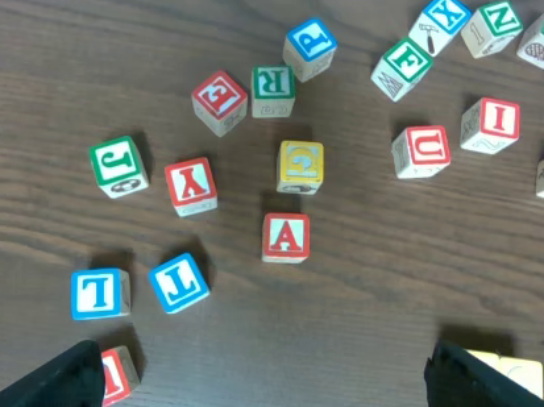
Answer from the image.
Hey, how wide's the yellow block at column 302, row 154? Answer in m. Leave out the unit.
0.031
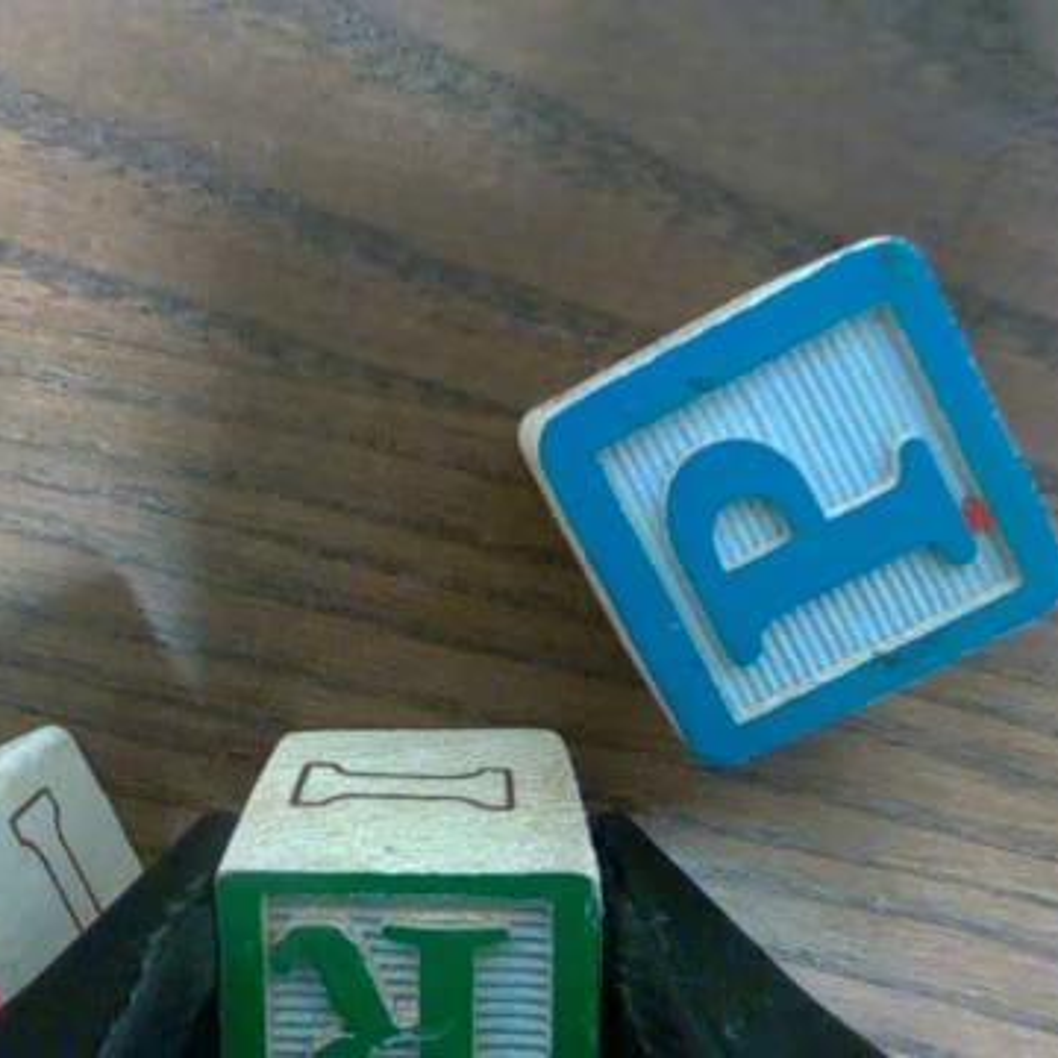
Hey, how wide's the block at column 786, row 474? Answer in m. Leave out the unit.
0.030
